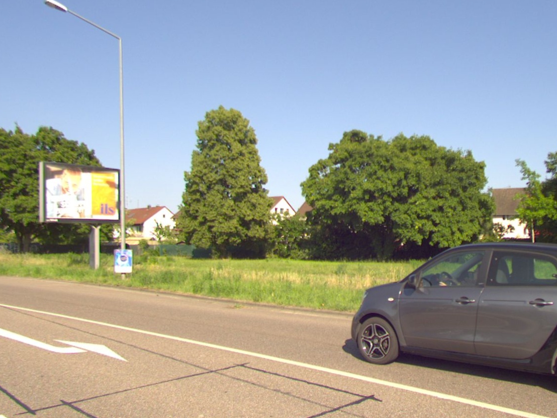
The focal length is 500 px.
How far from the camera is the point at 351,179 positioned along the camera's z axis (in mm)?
36166

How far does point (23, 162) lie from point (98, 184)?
3859 centimetres

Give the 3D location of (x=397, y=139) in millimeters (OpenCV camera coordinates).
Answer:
(10005, -5692, 40977)

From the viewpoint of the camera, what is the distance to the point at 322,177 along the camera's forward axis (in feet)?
144

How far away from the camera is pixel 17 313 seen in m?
11.9

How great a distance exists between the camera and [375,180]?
34.8 metres

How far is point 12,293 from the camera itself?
17.6m

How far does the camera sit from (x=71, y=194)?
2584 centimetres

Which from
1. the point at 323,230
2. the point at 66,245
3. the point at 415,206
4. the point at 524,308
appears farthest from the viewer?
the point at 66,245

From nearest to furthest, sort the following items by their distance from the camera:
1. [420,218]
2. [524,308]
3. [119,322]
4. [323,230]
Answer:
[524,308]
[119,322]
[420,218]
[323,230]

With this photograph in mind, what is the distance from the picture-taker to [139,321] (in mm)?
10457

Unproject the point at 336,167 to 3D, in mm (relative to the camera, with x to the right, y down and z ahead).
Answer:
(4709, -3185, 39450)

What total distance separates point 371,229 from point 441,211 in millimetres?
7200

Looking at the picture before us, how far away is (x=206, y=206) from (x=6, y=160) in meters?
23.5

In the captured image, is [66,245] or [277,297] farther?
[66,245]

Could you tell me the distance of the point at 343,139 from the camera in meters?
43.5

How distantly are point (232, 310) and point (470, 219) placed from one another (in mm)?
28351

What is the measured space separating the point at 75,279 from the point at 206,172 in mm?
28171

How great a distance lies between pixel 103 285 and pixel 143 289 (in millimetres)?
3117

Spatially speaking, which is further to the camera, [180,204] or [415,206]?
[180,204]

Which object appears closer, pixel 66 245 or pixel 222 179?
pixel 222 179

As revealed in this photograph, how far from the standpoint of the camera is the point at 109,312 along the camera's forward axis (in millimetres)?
11959

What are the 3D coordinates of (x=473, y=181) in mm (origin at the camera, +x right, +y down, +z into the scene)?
(14416, -1968, 35516)
